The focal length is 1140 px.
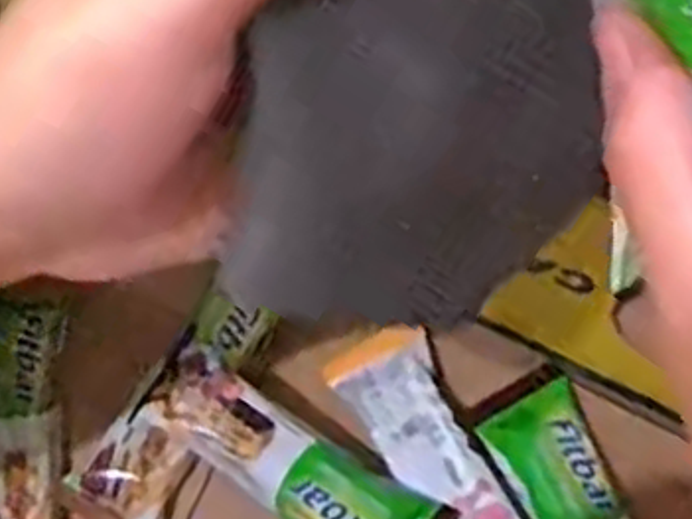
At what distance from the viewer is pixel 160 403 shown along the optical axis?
0.479 metres

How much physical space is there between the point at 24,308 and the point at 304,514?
0.493 feet

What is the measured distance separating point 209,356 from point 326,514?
79 millimetres

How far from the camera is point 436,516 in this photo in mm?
481

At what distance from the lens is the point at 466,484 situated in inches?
19.05

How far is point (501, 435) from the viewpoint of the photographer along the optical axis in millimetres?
492

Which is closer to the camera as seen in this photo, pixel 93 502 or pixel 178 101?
pixel 178 101

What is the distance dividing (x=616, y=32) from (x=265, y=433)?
0.304 metres

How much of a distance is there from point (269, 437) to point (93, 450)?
0.081 m

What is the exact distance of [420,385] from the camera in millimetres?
510

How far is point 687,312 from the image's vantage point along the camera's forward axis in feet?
0.643

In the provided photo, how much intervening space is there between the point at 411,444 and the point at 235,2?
34.8 cm

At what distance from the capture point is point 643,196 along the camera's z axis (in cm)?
19.9

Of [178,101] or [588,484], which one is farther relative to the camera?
[588,484]

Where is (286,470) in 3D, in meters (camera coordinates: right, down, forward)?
(-0.024, 0.085, 0.468)

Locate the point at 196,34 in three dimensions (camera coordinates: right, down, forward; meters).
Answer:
(-0.024, -0.035, 0.176)

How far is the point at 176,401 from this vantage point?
475mm

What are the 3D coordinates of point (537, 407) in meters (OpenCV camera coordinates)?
(0.080, 0.062, 0.498)

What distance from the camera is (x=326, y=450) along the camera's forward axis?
475 mm

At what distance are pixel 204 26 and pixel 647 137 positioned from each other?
7.8cm

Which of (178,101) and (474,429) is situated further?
(474,429)
